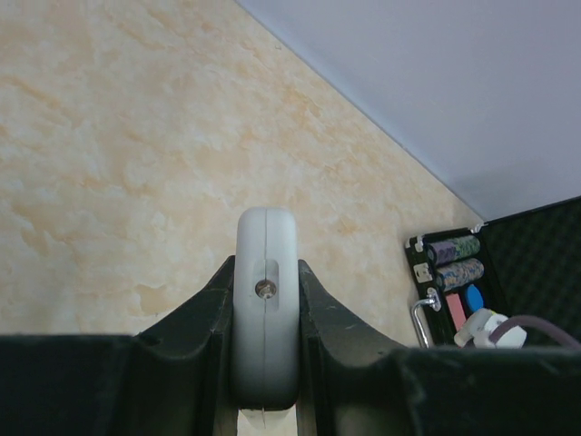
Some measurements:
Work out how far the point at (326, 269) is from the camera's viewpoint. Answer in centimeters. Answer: 53.1 centimeters
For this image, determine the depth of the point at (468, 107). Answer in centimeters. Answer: 72.8 centimeters
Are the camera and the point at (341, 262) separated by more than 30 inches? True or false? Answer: False
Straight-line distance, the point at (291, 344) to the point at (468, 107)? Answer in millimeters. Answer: 746 millimeters
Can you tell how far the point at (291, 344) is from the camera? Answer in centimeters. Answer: 9.5 centimeters
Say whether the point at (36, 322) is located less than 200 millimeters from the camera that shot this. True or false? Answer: False
